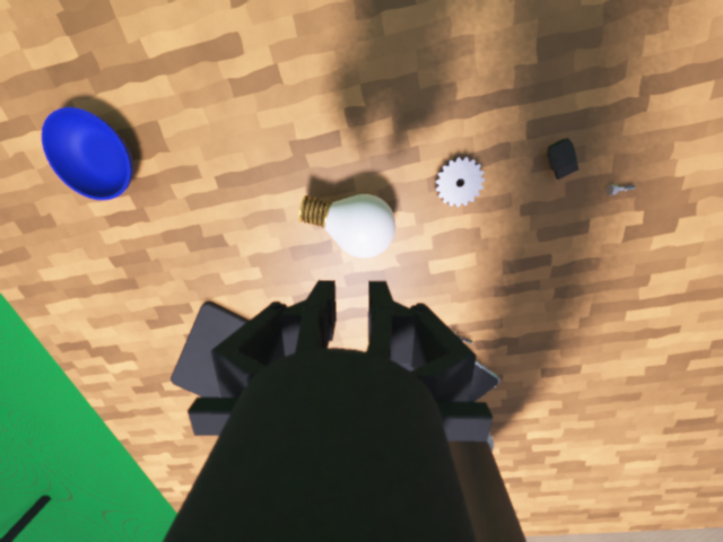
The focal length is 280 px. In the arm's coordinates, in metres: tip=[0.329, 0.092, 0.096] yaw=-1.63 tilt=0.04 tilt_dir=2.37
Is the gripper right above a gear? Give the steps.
Gear: pixel (467, 184)
Where the gripper would land: (361, 243)
Gap right in the picture ≈ 0.097 m
Gap up in the picture ≈ 0.045 m
Picture right, in the arm's axes = (cos(yaw), sin(yaw)) = (cos(-1.63), sin(-1.63)) = (-0.059, -0.998)
Picture up, in the arm's axes = (-sin(yaw), cos(yaw)) = (0.998, -0.059)
Move = gap right * picture right + gap up * picture up = 0.097 * (-0.059, -0.998) + 0.045 * (0.998, -0.059) = (0.039, -0.099) m
New position = tip + move = (0.329, 0.092) + (0.039, -0.099) = (0.368, -0.007) m
Length of the move = sqrt(0.039^2 + (-0.099)^2) = 0.106 m
Lined up (within 0.02 m)? 0.106 >= 0.02, so no
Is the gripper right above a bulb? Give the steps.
Bulb: pixel (353, 223)
Where the gripper would land: (361, 243)
Gap right in the picture ≈ -0.007 m
Gap up in the picture ≈ 0.018 m
Picture right, in the arm's axes = (cos(yaw), sin(yaw)) = (cos(-1.63), sin(-1.63)) = (-0.059, -0.998)
Picture up, in the arm's axes = (-sin(yaw), cos(yaw)) = (0.998, -0.059)
Move = gap right * picture right + gap up * picture up = -0.007 * (-0.059, -0.998) + 0.018 * (0.998, -0.059) = (0.018, 0.006) m
New position = tip + move = (0.329, 0.092) + (0.018, 0.006) = (0.347, 0.098) m
Length of the move = sqrt(0.018^2 + 0.006^2) = 0.019 m
Lined up (within 0.02 m)? 0.019 < 0.02, so yes
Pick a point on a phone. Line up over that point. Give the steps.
Phone: pixel (198, 349)
Where the gripper would land: (361, 243)
Gap right in the picture ≈ -0.211 m
Gap up in the picture ≈ -0.163 m
Picture right, in the arm's axes = (cos(yaw), sin(yaw)) = (cos(-1.63), sin(-1.63)) = (-0.059, -0.998)
Picture up, in the arm's axes = (-sin(yaw), cos(yaw)) = (0.998, -0.059)
Move = gap right * picture right + gap up * picture up = -0.211 * (-0.059, -0.998) + (-0.163) * (0.998, -0.059) = (-0.150, 0.220) m
New position = tip + move = (0.329, 0.092) + (-0.150, 0.220) = (0.179, 0.312) m
Length of the move = sqrt((-0.150)^2 + 0.220^2) = 0.266 m
Lined up already (within 0.02 m)? 0.266 >= 0.02, so no
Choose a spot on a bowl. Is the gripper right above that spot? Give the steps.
Bowl: pixel (87, 154)
Where the gripper would land: (361, 243)
Gap right in the picture ≈ -0.270 m
Gap up in the picture ≈ 0.069 m
Picture right, in the arm's axes = (cos(yaw), sin(yaw)) = (cos(-1.63), sin(-1.63)) = (-0.059, -0.998)
Picture up, in the arm's axes = (-sin(yaw), cos(yaw)) = (0.998, -0.059)
Move = gap right * picture right + gap up * picture up = -0.270 * (-0.059, -0.998) + 0.069 * (0.998, -0.059) = (0.085, 0.265) m
New position = tip + move = (0.329, 0.092) + (0.085, 0.265) = (0.414, 0.357) m
Length of the move = sqrt(0.085^2 + 0.265^2) = 0.278 m
Lined up (within 0.02 m)? 0.278 >= 0.02, so no
